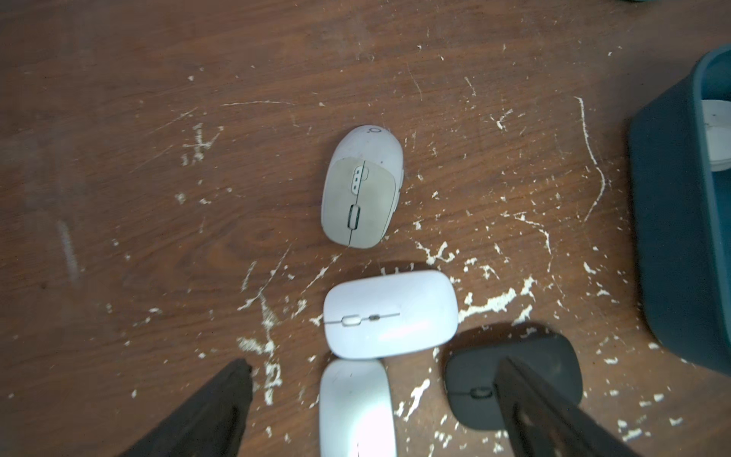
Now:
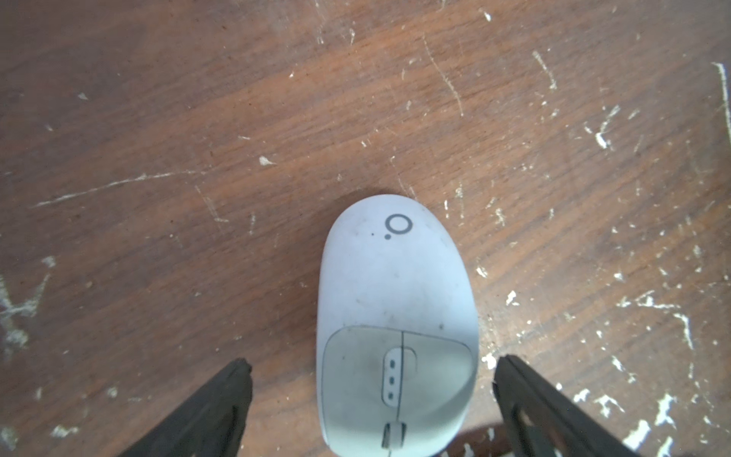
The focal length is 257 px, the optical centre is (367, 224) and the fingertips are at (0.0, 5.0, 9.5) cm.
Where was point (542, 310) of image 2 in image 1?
[452, 206]
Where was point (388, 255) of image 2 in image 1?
[366, 136]
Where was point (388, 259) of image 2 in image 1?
[366, 137]
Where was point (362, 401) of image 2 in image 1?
[342, 190]
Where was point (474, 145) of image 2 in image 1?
[425, 115]
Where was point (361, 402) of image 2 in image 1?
[342, 191]
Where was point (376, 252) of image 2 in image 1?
[361, 135]
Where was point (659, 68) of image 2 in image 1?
[539, 94]
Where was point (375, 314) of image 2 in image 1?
[355, 153]
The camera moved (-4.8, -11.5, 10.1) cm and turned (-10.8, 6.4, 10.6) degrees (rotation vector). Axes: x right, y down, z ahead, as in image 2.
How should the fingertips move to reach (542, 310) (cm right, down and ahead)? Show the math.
Same point in image 1: (452, 206)
Lens distortion: small
Corrected for the turn = (452, 206) rotated by (10.8, -6.4, -10.6) degrees = (414, 145)
Shift in y = 145 − 310 = -165 px
Pixels from centre = 145 − 224 = -79 px
Depth = (focal length × move down − pixels from centre × move ahead) / shift = (257 × (-11.5) − (-79) × 10.1) / (-165) = (-2955.5 − (-797.9)) / (-165) = -2157.6 / (-165) = 13.1 cm
Right of the camera ≈ 8.9 cm
Down from the camera ≈ 4.1 cm
Offset = (right, down, depth) − fingertips = (8.9, 4.1, 13.1) − (0.0, 5.0, 9.5) = (8.9, -0.9, 3.6) cm
Between the fingers? no
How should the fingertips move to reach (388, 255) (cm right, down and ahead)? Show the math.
Same point in image 1: (366, 136)
Lens distortion: small
Corrected for the turn = (366, 136) rotated by (10.8, -6.4, -10.6) degrees = (313, 81)
Shift in y = 81 − 255 = -174 px
Pixels from centre = 81 − 224 = -143 px
Depth = (focal length × move down − pixels from centre × move ahead) / shift = (257 × (-11.5) − (-143) × 10.1) / (-174) = (-2955.5 − (-1444.3)) / (-174) = -1511.2 / (-174) = 8.7 cm
Right of the camera = (x − centre x) × depth / focal length = (388 − 367) × 8.7 / 257 = 0.7 cm
Down from the camera = (y − centre y) × depth / focal length = (255 − 224) × 8.7 / 257 = 1.0 cm
Offset = (right, down, depth) − fingertips = (0.7, 1.0, 8.7) − (0.0, 5.0, 9.5) = (0.7, -4.0, -0.8) cm
Between the fingers? no
